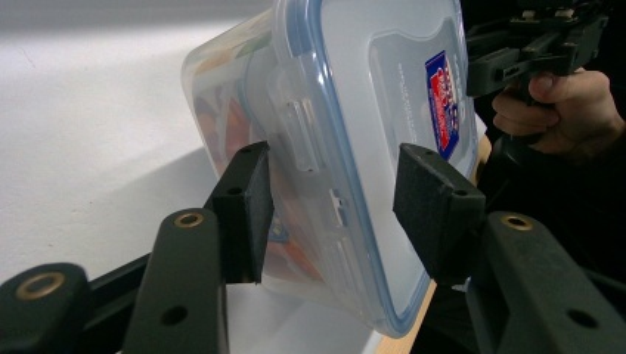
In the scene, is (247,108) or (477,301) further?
(247,108)

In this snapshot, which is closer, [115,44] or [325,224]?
[325,224]

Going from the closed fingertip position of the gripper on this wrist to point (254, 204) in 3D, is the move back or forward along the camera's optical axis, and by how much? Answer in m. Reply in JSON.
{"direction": "back", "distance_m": 0.025}

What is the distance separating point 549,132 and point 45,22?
36.5 cm

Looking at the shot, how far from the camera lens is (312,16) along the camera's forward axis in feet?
0.299

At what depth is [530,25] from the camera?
0.237 m

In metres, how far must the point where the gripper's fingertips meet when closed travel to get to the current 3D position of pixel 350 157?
0.013

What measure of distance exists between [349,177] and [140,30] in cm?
16.8

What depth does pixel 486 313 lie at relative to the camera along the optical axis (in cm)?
6.9

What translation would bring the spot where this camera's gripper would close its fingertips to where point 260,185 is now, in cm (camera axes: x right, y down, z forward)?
(-2.6, 0.0, -1.4)

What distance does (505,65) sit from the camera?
0.209 m

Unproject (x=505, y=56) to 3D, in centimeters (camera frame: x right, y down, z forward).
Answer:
(12.6, -7.9, 20.8)

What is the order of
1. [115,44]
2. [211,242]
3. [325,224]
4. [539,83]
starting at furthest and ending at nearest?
[539,83]
[115,44]
[325,224]
[211,242]

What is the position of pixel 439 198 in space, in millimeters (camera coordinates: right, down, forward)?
(33, 5, 83)

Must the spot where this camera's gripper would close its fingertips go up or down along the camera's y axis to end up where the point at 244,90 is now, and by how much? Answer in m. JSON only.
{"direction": "up", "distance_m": 0.034}

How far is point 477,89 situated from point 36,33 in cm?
25.1

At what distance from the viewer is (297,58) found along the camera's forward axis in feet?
0.305

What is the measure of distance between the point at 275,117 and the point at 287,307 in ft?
0.308

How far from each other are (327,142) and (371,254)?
0.041 metres

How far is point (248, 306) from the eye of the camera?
14.3 cm

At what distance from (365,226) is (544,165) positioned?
0.309 m

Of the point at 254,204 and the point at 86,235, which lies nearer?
the point at 254,204

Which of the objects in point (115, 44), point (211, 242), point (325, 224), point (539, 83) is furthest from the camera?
point (539, 83)

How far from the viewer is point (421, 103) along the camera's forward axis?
182mm

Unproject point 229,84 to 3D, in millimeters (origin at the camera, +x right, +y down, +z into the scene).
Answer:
(-33, -36, 125)

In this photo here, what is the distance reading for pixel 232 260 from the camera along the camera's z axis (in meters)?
0.084

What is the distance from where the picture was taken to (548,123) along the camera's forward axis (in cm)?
26.9
